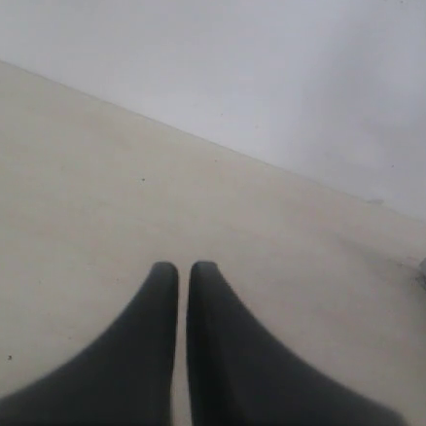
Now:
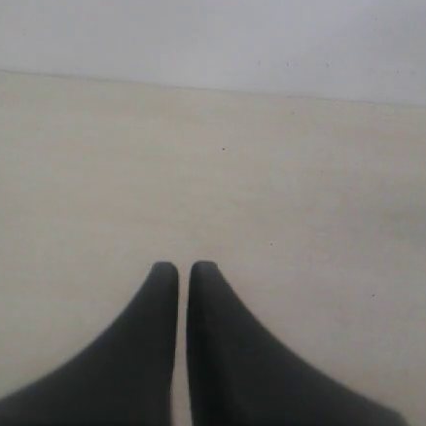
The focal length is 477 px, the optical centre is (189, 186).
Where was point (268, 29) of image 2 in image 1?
[212, 79]
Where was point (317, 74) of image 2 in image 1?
[245, 132]
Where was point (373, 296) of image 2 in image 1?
hidden
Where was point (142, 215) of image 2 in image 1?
[46, 228]
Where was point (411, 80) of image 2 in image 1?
[323, 161]
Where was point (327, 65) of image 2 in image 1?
[256, 127]
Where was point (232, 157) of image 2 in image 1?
[150, 190]
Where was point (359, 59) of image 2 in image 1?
[284, 130]
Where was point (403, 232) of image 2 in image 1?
[285, 301]
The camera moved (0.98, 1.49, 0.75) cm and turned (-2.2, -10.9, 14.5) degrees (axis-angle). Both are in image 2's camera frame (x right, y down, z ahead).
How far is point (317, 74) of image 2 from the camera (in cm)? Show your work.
Same point in image 1: (245, 132)
Lens distortion: small
With the camera's turn undone = (245, 132) rotated by (2.2, 10.9, -14.5) degrees = (321, 86)
Disparity in y = 86 − 74 = 12 px
Pixels from centre = 86 − 186 = -100 px
Depth = (focal length × move down − pixels from centre × move ahead) / disparity = (477 × 1.49 − (-100) × 0.75) / 12 = (710.73 − (-75)) / 12 = 785.73 / 12 = 65.5 cm
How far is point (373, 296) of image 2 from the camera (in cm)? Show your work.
Same point in image 1: hidden, so can't triangulate
Depth by eye ≈ 36.7 cm
